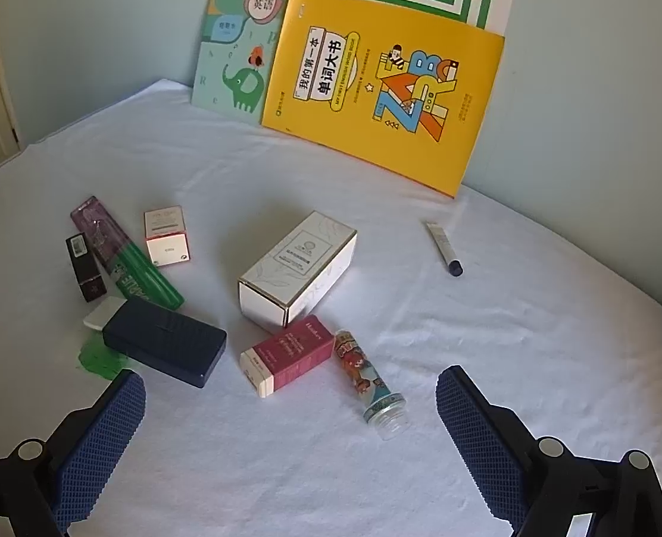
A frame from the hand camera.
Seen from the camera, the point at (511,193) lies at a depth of 0.488 meters.
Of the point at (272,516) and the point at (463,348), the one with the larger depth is the point at (463,348).
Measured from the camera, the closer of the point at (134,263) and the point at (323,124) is the point at (134,263).
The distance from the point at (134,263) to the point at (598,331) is 0.512 meters.
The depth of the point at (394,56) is 0.436 meters.
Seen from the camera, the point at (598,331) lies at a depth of 0.348 meters.
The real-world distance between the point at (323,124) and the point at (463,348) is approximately 0.370 meters.
